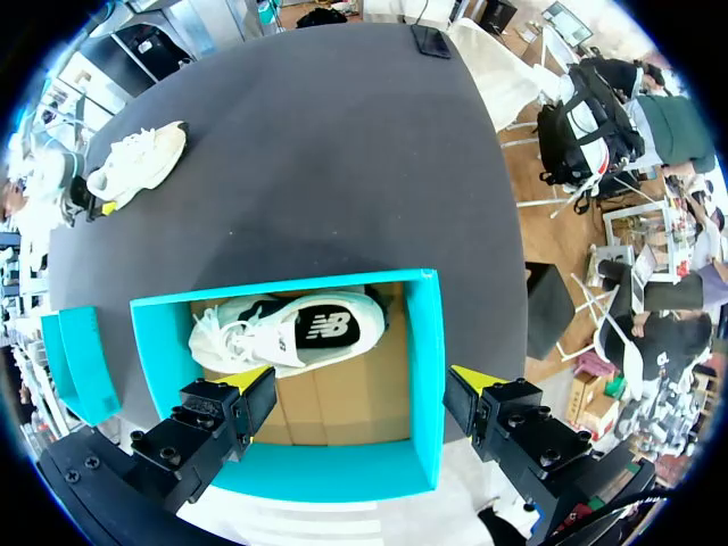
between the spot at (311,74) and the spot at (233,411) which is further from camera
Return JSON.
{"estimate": "spot at (311,74)"}
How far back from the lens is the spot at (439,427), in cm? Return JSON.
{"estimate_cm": 21.9}
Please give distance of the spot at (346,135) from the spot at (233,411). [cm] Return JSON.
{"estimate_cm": 40.1}
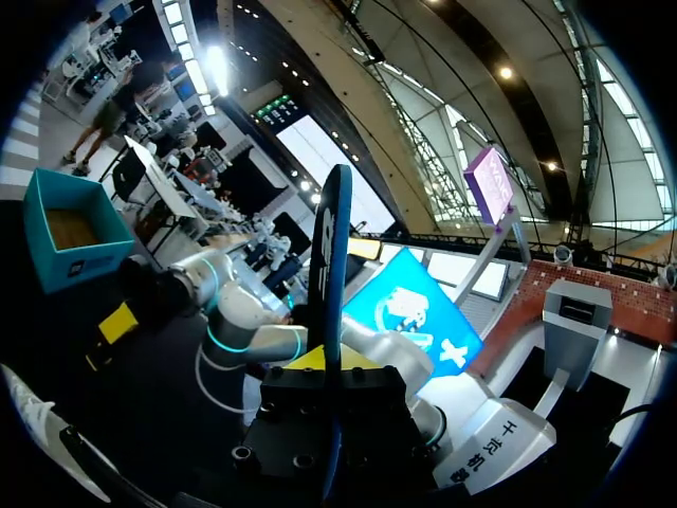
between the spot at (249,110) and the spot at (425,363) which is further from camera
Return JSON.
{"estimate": "spot at (249,110)"}
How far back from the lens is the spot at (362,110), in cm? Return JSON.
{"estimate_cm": 502.4}
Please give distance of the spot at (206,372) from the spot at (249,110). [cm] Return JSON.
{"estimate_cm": 731.4}
